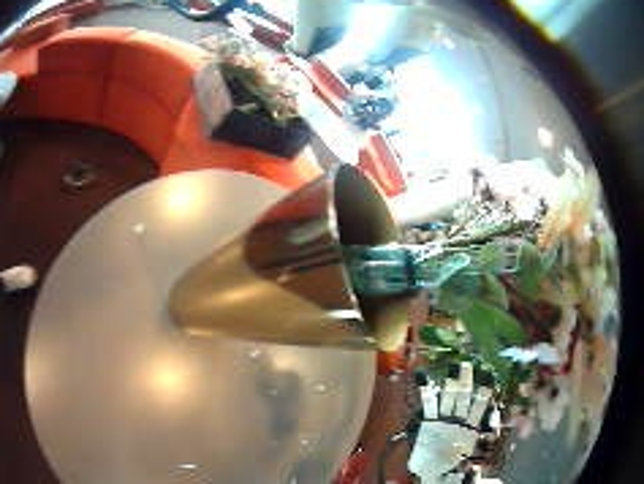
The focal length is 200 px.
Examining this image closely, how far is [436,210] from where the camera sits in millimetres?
2877

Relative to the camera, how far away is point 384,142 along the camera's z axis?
365.6cm

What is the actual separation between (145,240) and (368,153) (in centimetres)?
341.1

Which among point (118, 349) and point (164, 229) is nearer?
point (118, 349)

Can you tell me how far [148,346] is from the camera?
6.87 inches

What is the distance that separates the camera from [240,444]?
21.3 centimetres

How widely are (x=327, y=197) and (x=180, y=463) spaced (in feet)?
1.27

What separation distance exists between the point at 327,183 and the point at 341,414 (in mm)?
615

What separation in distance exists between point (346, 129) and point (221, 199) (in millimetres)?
2317

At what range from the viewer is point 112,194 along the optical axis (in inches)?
26.40

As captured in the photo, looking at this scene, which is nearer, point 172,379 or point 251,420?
point 172,379

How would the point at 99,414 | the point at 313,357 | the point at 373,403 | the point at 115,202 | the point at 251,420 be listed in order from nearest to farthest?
1. the point at 99,414
2. the point at 115,202
3. the point at 251,420
4. the point at 313,357
5. the point at 373,403

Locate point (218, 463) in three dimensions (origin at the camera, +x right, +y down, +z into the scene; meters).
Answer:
(-0.144, 0.354, 0.168)

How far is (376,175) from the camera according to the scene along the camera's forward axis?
3178 mm

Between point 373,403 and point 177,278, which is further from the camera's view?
point 373,403

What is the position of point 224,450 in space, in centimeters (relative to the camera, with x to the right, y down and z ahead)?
(-13.8, 33.3, 18.7)

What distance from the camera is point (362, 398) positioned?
54.9cm

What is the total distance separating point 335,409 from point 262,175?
29.76 inches

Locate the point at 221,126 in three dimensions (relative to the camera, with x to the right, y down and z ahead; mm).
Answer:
(-252, -345, 513)

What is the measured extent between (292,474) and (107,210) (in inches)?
25.19

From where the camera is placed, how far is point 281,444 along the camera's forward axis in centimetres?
27.4

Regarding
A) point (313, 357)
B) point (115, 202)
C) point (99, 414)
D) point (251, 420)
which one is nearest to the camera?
point (99, 414)

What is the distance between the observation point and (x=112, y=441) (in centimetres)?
7.4
